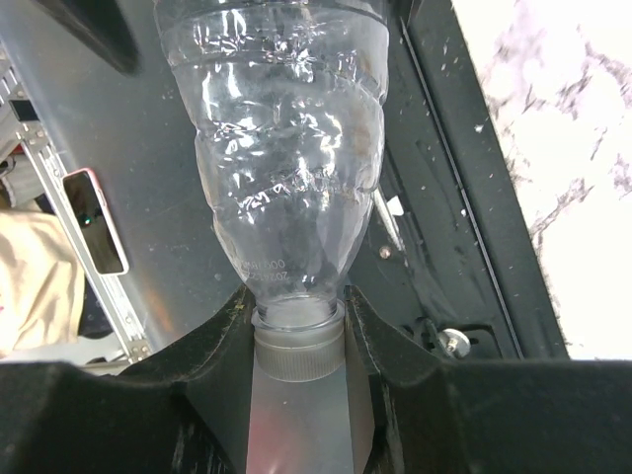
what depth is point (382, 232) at Roughly 339 mm
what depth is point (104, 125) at Roughly 485 mm
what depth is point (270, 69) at Roughly 95 mm
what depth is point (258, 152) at Roughly 101 mm
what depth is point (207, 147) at Roughly 105 mm
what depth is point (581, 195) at Roughly 259 mm
